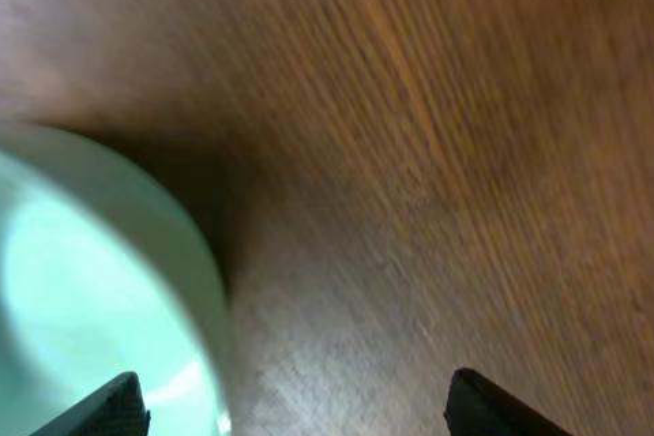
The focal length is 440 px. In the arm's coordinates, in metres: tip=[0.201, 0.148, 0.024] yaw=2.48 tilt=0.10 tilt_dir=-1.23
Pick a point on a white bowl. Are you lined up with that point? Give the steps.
White bowl: at (44, 285)
Going straight down, the gripper lands at: (308, 306)
Error right in the image: about -0.079 m
Error up in the image: about 0.004 m
Image right, in the arm's axes = (cos(yaw), sin(yaw)) = (cos(2.48), sin(2.48)) = (-0.789, 0.614)
Image up, in the arm's axes = (-sin(yaw), cos(yaw)) = (-0.614, -0.789)
Move = error right * image right + error up * image up = -0.079 * (-0.789, 0.614) + 0.004 * (-0.614, -0.789) = (0.060, -0.052) m
Goal = tip + move = (0.201, 0.148) + (0.060, -0.052) = (0.261, 0.096) m
Length of the move = sqrt(0.060^2 + (-0.052)^2) = 0.079 m
Lined up (within 0.02 m)? 0.079 >= 0.02, so no
